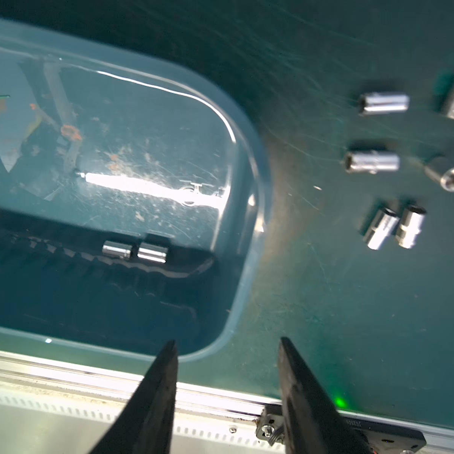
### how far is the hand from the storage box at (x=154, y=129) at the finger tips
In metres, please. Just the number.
0.130

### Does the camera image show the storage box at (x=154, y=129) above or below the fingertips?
above

